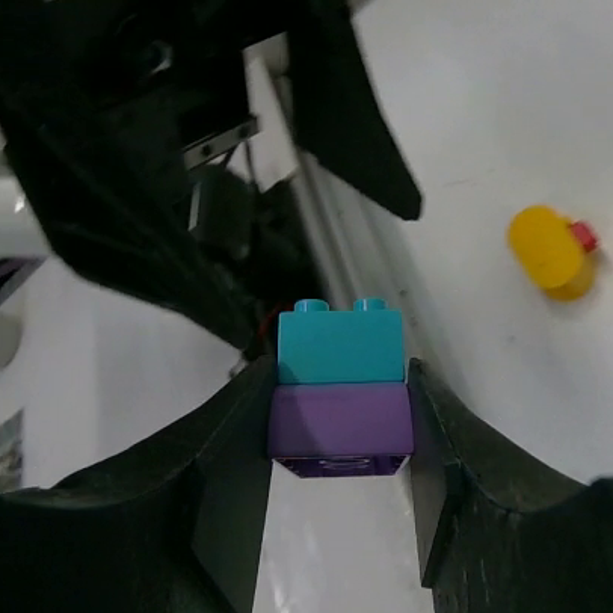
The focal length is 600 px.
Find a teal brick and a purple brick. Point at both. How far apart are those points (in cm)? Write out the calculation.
Teal brick: pixel (328, 348), depth ~ 14.5 cm
Purple brick: pixel (328, 428), depth ~ 12.9 cm
Gap across the image ~ 1.6 cm
Depth gap = 14.5 - 12.9 = 1.6 cm
Distance = sqrt(gap across the image**2 + depth gap**2) = sqrt(1.6**2 + 1.6**2) = 2.3 cm
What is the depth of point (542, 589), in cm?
4.6
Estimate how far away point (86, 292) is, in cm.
76.8
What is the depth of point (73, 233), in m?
0.20
